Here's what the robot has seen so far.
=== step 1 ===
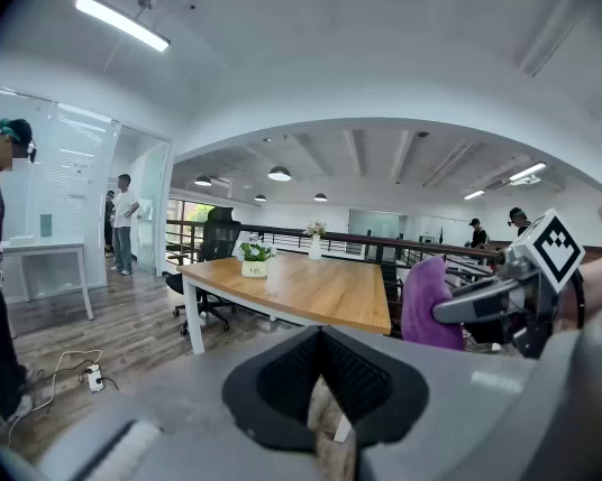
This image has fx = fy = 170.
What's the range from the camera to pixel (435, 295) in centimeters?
It's roughly 15.9 centimeters from the lens.
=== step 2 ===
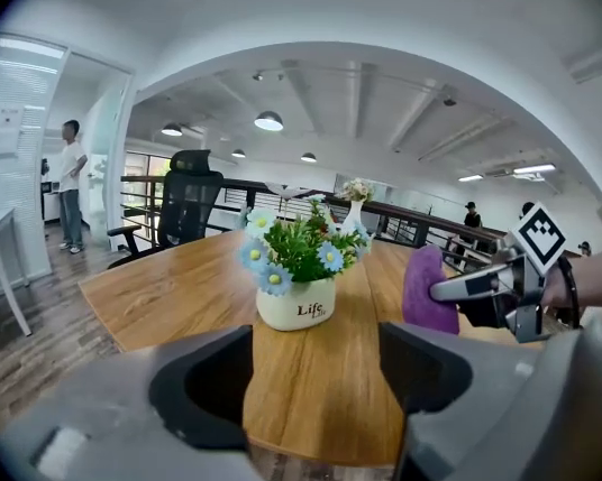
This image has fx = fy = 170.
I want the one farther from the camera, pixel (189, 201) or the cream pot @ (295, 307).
Pixel (189, 201) sits farther back.
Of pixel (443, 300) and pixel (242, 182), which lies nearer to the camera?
That's pixel (443, 300).
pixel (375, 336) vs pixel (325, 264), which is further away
The more distant is pixel (375, 336).
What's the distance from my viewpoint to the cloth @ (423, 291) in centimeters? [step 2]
It's about 18.2 centimeters away.
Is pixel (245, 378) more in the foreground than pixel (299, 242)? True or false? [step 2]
True
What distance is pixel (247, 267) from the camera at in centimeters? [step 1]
Its depth is about 76.8 centimeters.
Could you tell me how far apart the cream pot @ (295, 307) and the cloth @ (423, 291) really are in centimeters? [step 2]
Around 16.9 centimeters.
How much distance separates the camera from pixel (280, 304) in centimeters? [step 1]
Somewhere near 54.0 centimeters.
